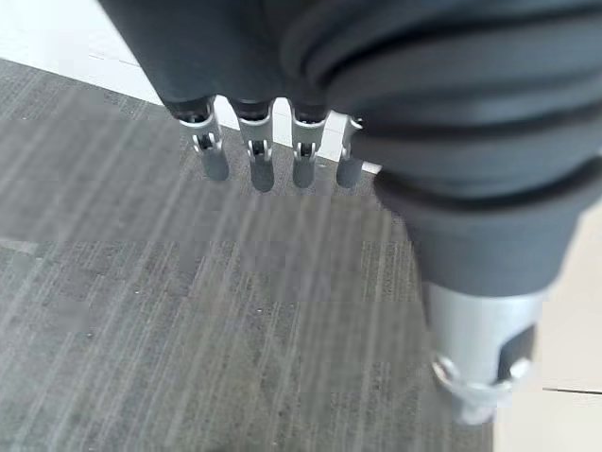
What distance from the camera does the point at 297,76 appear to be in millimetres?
71

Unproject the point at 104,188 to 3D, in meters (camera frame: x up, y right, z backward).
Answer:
(0.075, -0.397, -0.606)

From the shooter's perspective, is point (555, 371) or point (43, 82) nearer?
point (555, 371)

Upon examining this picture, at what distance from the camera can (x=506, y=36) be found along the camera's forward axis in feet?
0.127

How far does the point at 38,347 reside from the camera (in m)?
0.477

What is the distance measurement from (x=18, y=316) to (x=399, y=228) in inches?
29.36

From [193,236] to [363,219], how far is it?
1.224 feet

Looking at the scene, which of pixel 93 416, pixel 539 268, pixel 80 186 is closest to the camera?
pixel 539 268

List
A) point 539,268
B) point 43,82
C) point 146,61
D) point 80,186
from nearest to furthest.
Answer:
point 539,268 → point 146,61 → point 80,186 → point 43,82

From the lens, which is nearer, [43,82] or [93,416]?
[93,416]

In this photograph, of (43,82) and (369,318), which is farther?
(43,82)

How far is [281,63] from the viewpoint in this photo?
0.231 ft

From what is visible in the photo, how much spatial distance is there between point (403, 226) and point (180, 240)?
1.611ft

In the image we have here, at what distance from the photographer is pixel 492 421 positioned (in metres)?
0.531

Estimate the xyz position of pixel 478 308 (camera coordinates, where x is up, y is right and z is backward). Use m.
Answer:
(-0.019, 0.041, -0.065)

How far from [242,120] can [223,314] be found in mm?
471

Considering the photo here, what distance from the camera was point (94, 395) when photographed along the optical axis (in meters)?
0.461

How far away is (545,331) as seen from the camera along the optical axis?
0.498 m

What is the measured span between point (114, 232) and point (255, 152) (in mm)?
532

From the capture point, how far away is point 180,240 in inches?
23.18

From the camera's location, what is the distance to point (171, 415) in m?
0.465

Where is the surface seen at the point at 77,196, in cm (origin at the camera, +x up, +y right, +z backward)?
(5.8, -43.9, -59.1)

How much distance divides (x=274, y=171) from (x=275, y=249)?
193 millimetres
